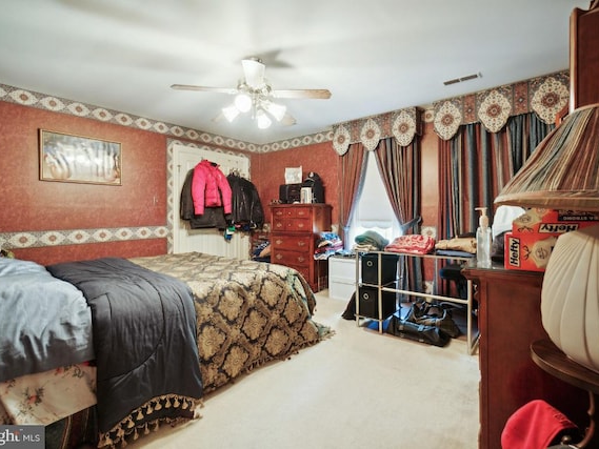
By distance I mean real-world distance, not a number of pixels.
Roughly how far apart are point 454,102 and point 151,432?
3910mm

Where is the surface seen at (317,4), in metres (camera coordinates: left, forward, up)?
(-0.11, 1.79, 1.34)

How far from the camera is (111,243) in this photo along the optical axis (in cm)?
366

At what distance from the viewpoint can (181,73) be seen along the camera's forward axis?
267 cm

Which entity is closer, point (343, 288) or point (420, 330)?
point (420, 330)

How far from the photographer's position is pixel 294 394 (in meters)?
1.89

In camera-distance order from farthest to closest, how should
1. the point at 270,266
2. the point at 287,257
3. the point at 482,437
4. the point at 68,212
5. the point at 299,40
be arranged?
the point at 287,257 → the point at 68,212 → the point at 270,266 → the point at 299,40 → the point at 482,437

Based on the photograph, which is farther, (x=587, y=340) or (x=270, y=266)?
(x=270, y=266)

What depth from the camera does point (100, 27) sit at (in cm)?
205

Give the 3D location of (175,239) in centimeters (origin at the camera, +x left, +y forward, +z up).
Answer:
(175, 423, -21)

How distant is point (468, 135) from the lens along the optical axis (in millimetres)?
3239

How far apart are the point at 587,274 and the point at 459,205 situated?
2965 millimetres

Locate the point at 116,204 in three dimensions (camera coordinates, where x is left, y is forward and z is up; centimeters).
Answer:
(223, 369, 24)

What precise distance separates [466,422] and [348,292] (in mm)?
2153

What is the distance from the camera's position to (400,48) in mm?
2255

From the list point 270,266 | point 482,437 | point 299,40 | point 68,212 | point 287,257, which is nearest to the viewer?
point 482,437

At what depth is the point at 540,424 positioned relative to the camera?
2.57ft

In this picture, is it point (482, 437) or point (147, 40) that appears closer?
point (482, 437)

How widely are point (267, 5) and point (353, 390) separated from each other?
2493mm

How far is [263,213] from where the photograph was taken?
5179 mm

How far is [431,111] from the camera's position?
11.6 ft

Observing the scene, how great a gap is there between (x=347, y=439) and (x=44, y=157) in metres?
3.82

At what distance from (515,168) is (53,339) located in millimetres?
3804
